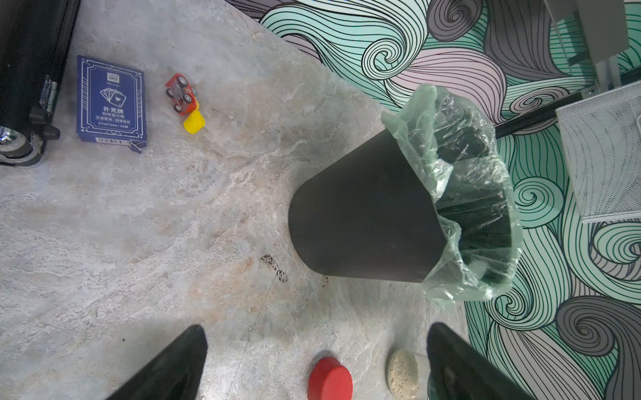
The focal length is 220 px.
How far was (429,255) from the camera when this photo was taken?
197mm

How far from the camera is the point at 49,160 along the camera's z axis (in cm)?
23.6

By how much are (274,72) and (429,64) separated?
384mm

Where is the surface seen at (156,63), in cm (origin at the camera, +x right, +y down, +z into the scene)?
(-22.3, -18.4, 31.4)

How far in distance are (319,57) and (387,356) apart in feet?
2.08

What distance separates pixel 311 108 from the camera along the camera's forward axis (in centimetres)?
47.1

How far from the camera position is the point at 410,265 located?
0.22 metres

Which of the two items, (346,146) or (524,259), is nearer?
(346,146)

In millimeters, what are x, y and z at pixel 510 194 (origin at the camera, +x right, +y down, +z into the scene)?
(246, -12, 284)

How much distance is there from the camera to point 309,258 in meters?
0.37

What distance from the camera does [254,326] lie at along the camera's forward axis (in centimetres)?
32.1

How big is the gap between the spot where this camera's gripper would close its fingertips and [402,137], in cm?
14.9

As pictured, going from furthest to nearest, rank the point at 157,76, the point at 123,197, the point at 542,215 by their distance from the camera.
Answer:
1. the point at 542,215
2. the point at 157,76
3. the point at 123,197

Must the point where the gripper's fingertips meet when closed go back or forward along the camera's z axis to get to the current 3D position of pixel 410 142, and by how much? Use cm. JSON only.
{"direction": "forward", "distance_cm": 8.6}

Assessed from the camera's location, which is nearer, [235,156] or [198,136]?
[198,136]

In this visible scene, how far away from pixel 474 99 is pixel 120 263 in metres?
0.85

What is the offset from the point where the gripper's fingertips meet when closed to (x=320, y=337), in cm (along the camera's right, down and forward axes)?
(0.7, 15.9, 28.2)

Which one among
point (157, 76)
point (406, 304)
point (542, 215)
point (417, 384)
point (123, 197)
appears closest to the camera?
point (123, 197)

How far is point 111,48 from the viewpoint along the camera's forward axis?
0.29m

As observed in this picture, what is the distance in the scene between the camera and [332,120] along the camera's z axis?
0.50 m

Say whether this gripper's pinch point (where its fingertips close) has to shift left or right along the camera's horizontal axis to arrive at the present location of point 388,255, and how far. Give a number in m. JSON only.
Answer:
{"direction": "right", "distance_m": 0.077}

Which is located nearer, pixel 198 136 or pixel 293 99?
pixel 198 136

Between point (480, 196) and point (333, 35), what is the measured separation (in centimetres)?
42.5

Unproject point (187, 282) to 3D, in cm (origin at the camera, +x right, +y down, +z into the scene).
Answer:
(-16.3, 9.3, 28.5)

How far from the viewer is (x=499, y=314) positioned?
0.68m

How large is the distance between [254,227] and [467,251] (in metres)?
0.29

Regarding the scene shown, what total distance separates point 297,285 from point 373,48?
508mm
